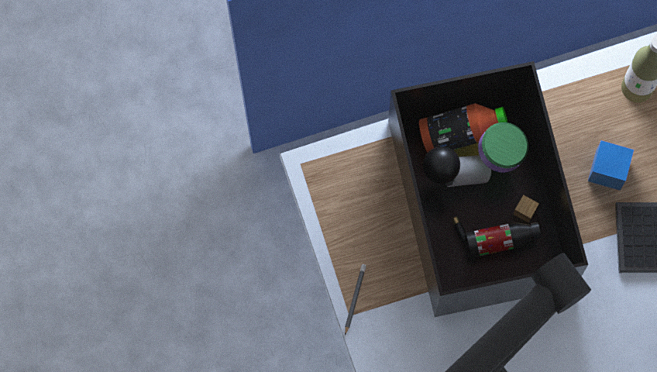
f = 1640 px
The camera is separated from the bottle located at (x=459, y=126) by 9.6 feet.
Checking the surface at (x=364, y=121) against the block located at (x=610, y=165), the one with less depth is the block located at (x=610, y=165).
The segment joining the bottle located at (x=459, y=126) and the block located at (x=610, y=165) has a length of 0.9 feet.
